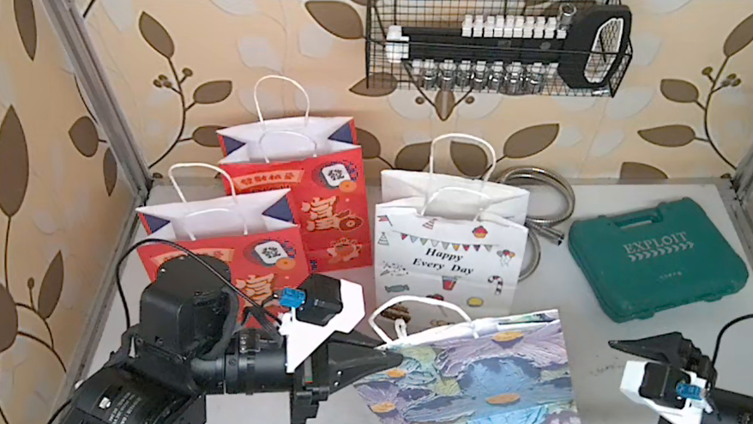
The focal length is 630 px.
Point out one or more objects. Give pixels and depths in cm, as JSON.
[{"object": "black socket set holder", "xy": [579, 46], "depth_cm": 84.9}]
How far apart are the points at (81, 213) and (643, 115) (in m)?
0.994
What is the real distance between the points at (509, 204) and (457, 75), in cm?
20.2
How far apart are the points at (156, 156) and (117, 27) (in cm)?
28.1
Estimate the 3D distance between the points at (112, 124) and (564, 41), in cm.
80.1
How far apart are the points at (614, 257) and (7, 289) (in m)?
0.919
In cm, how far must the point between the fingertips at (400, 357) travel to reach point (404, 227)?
30.0
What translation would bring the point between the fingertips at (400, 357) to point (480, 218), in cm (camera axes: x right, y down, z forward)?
10.5, -13.9, 25.0
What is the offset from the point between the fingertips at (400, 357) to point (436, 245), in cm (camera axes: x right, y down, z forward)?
4.8, -10.4, 28.9
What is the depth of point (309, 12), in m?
0.987
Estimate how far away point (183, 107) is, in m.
1.133
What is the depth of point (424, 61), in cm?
86.8
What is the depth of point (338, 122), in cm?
95.1
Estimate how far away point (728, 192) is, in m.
1.243
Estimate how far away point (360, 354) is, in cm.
55.3
